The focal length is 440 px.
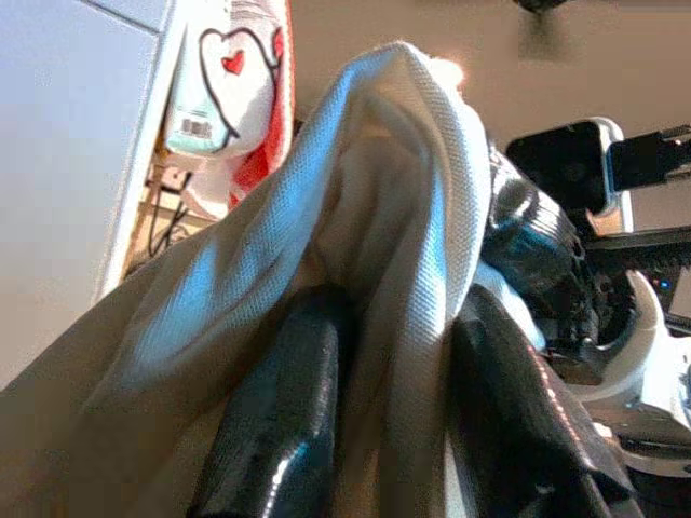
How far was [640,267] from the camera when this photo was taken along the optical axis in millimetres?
139

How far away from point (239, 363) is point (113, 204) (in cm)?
26.9

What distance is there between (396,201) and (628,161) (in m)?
0.130

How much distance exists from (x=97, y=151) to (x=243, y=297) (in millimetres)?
269

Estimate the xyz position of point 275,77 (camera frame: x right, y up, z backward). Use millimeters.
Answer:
(-94, 233, -560)

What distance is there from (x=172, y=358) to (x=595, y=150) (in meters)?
0.166

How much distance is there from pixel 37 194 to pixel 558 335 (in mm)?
309

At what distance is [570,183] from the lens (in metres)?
0.171

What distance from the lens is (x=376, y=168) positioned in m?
0.087

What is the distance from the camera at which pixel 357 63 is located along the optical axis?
0.083 meters

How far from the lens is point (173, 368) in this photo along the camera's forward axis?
0.080 m

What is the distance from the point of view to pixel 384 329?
3.12 inches

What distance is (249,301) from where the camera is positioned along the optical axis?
82 millimetres

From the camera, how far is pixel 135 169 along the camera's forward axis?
30.7 centimetres

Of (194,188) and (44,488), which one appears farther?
(194,188)

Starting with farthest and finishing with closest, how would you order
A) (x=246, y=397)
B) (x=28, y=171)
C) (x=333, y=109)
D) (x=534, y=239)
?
(x=28, y=171)
(x=534, y=239)
(x=333, y=109)
(x=246, y=397)

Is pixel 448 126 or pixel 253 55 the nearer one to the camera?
pixel 448 126

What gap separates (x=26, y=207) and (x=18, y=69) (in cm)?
8.4

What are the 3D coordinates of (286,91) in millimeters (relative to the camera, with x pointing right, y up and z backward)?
(-81, 217, -564)

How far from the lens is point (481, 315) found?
0.076 m

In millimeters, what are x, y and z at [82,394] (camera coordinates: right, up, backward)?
(-56, -28, -91)

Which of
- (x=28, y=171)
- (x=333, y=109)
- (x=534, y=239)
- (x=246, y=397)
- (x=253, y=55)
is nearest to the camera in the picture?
(x=246, y=397)

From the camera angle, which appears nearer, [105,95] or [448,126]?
[448,126]
